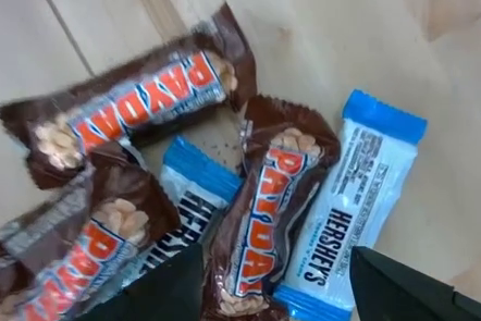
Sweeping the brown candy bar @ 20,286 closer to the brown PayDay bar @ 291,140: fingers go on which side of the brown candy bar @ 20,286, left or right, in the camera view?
Left
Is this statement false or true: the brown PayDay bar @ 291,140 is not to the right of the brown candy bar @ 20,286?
False
